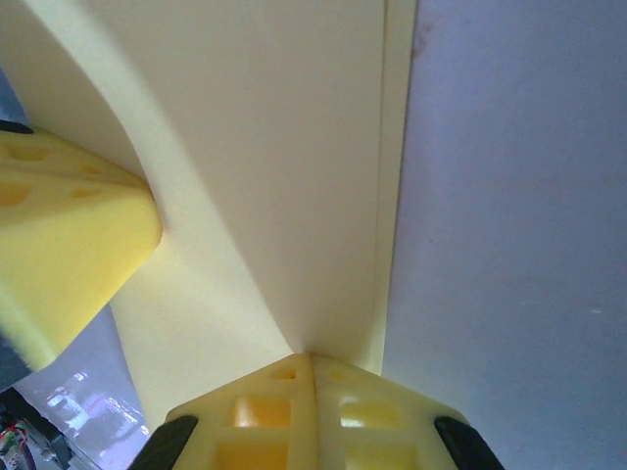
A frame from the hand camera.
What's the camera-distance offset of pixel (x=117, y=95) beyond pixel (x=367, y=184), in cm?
Pixel (x=117, y=95) is 2.1 centimetres farther back.

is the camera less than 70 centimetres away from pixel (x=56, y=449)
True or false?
true

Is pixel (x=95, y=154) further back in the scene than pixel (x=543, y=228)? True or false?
true

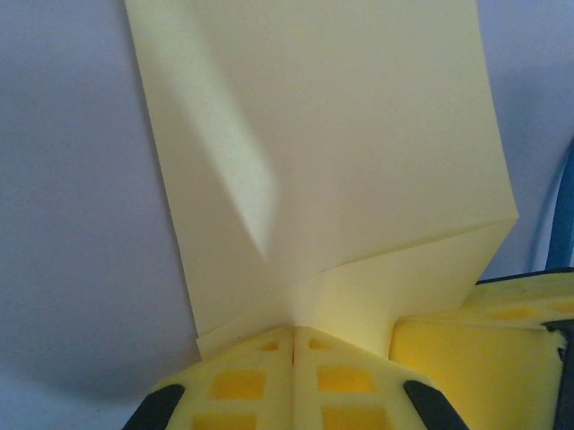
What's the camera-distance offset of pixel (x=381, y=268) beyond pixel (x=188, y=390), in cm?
Pixel (x=381, y=268) is 4.1 centimetres farther back.

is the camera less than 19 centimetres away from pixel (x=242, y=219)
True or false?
true

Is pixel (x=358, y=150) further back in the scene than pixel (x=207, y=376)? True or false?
true

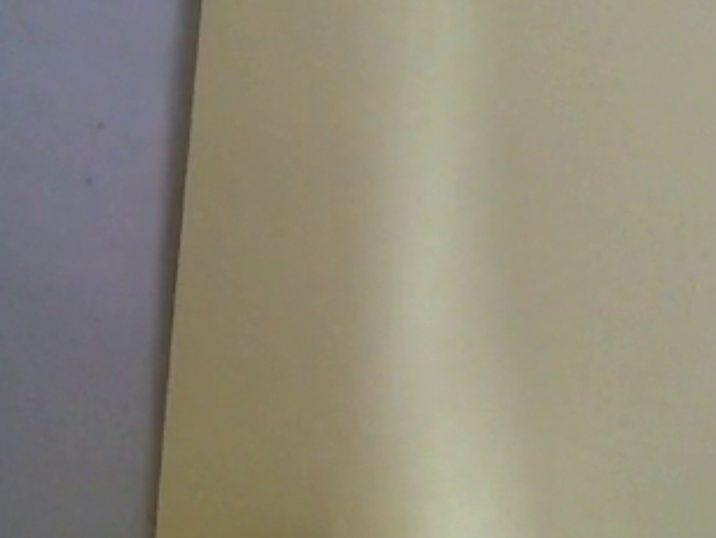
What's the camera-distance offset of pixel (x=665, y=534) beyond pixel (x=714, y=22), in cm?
Pixel (x=665, y=534) is 2.3 centimetres farther back.

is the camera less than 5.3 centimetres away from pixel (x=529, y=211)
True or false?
false

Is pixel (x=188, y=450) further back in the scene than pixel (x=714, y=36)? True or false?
false

